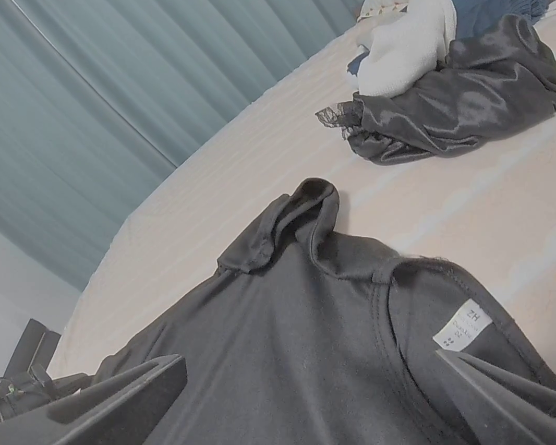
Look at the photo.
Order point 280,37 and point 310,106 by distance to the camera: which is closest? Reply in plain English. Point 310,106 is in front.
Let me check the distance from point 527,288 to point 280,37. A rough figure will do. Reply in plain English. They're about 153 cm apart.
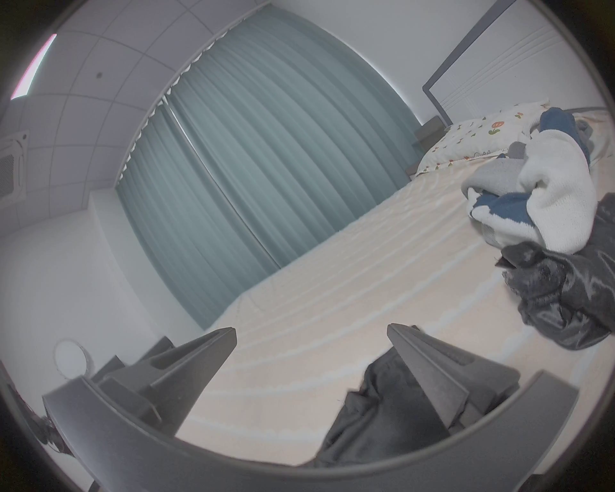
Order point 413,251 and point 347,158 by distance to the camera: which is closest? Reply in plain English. Point 413,251 is in front.
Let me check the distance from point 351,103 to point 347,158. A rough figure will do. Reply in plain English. They're about 47 cm apart.
